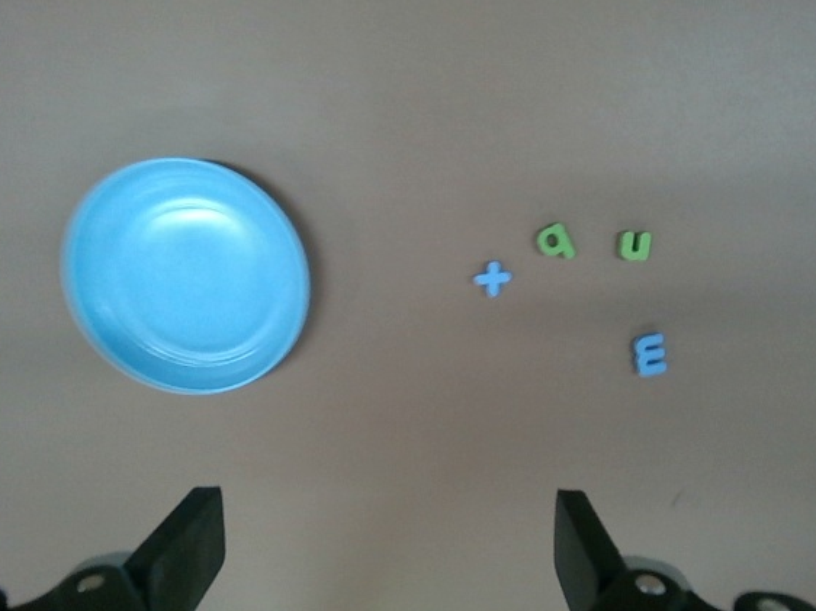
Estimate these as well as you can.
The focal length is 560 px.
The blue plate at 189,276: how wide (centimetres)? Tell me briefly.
The physical width of the blue plate at 189,276 comes out to 20.4 cm.
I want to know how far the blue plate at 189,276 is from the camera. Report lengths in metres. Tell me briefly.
The depth of the blue plate at 189,276 is 0.481 m.
